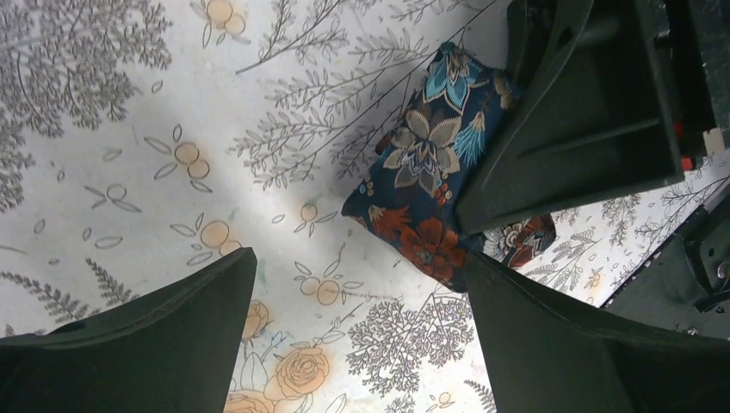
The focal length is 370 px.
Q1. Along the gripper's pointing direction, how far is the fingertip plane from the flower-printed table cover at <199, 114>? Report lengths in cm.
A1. Roughly 5.0 cm.

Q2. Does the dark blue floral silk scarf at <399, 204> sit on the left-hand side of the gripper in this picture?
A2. No.

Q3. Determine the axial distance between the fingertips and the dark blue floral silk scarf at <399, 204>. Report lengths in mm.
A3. Roughly 19 mm.

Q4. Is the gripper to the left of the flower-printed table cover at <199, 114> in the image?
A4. No.

